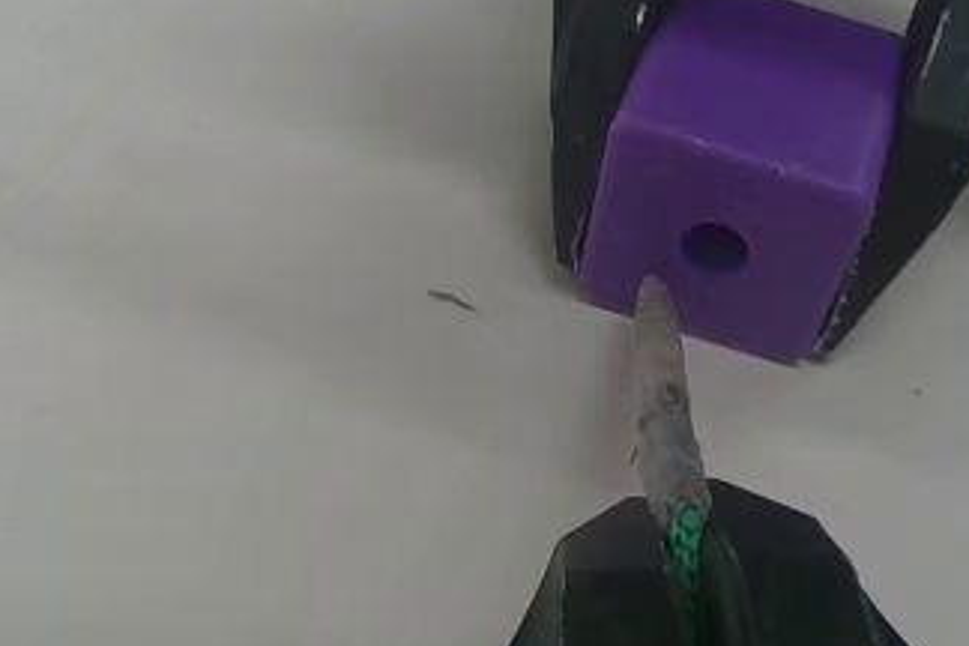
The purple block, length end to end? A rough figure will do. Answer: Judging from the image, the purple block is about 41 millimetres long.
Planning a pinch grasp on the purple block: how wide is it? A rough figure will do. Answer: The purple block is roughly 29 millimetres across.
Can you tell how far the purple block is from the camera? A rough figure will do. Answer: The camera is separated from the purple block by 123 millimetres.
